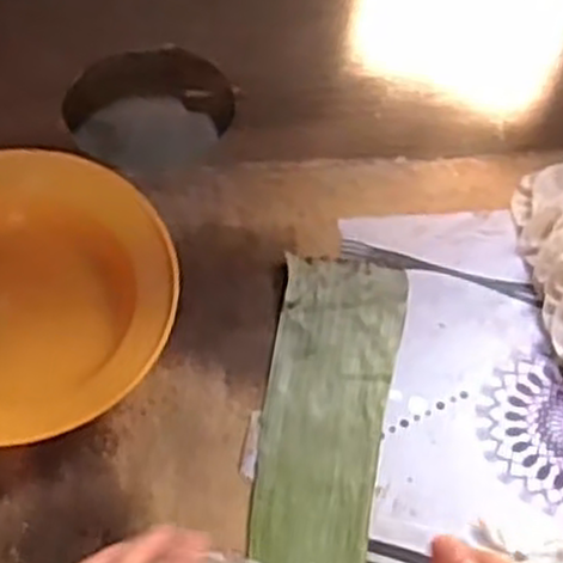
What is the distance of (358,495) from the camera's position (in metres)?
0.59

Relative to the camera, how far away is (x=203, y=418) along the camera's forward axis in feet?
2.03

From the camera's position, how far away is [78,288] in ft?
2.10

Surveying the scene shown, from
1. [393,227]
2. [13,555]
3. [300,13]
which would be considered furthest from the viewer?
[393,227]

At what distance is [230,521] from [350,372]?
0.434 feet

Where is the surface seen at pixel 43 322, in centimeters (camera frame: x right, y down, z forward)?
(-16.1, 2.8, 63.5)

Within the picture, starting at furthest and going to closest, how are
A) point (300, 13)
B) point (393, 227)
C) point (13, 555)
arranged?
point (393, 227), point (300, 13), point (13, 555)

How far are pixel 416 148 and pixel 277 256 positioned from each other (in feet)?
0.46

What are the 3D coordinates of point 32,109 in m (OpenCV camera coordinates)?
(-0.170, -0.116, 0.660)

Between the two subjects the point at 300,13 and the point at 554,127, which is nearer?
the point at 300,13

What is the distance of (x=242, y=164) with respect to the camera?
73.4 cm

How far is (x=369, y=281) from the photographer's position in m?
0.67

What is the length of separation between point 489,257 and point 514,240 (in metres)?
0.02

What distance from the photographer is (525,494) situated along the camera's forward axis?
23.44 inches

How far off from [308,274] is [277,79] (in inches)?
5.27

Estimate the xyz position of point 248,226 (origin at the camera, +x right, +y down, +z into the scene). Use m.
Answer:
(-0.025, -0.039, 0.695)

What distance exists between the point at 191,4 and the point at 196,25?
0.045 feet

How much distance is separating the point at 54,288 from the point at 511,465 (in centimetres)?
32.8

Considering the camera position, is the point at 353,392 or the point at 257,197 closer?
the point at 353,392

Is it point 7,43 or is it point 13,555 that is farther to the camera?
point 7,43

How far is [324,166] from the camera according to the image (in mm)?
734

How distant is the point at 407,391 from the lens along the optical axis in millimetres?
633

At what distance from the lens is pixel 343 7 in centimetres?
62.7
